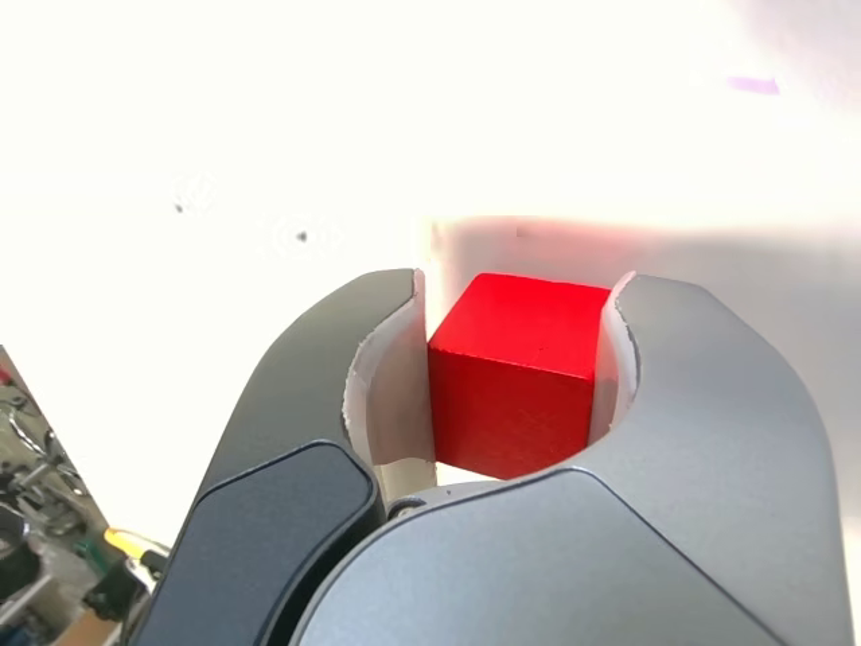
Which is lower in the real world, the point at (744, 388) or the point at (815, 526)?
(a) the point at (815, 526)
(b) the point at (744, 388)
b
